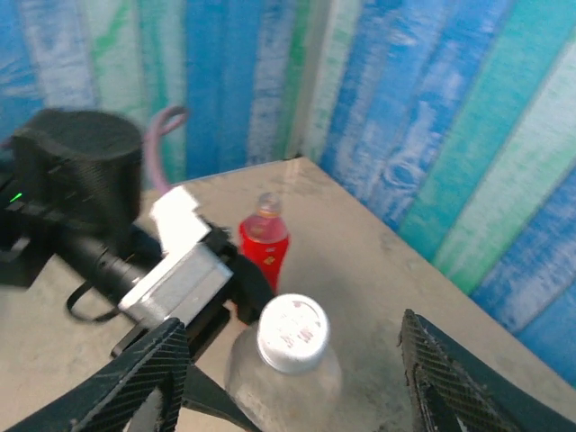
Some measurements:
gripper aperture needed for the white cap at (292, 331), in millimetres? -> 30
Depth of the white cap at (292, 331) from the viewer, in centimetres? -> 14.6
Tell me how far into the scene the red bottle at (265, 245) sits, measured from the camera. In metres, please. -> 0.424
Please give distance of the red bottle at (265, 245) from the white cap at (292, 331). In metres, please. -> 0.280
